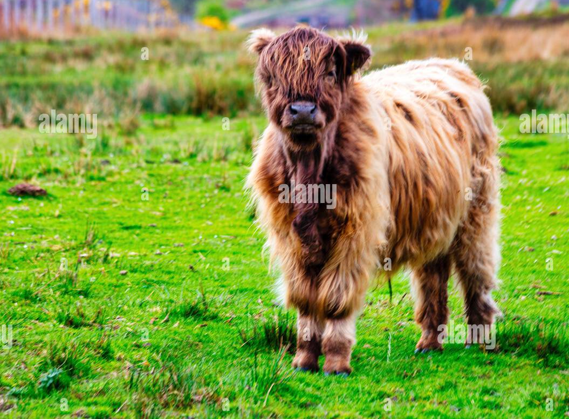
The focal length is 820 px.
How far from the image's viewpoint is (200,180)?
30.7 feet

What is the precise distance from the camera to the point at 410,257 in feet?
17.2

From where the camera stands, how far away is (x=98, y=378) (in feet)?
15.2

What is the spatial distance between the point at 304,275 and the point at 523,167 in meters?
5.90

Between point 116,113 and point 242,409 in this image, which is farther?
point 116,113

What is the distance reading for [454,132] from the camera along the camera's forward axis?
5501mm

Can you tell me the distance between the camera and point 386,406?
14.3 feet

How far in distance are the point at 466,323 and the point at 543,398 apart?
49.3 inches

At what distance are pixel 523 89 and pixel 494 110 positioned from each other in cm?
68

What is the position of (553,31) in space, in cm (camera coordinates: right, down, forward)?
(707, -468, 2150)

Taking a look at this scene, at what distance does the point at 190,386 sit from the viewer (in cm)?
436

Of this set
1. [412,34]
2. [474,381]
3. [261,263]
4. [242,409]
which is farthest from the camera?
[412,34]

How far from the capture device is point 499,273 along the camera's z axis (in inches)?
271

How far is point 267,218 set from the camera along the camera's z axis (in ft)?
16.3

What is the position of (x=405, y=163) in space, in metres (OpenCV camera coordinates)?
(0.75, -0.29, 5.09)

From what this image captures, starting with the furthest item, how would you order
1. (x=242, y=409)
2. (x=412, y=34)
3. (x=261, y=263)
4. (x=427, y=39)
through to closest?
(x=412, y=34)
(x=427, y=39)
(x=261, y=263)
(x=242, y=409)

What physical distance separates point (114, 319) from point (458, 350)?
7.69ft

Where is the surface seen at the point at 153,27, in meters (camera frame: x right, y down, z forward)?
(-5.20, -7.23, 32.97)

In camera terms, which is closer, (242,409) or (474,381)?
(242,409)

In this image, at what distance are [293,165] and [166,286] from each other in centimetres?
210

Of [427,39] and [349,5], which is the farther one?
[349,5]

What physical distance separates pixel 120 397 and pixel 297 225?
1364mm

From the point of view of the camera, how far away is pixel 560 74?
1570 centimetres
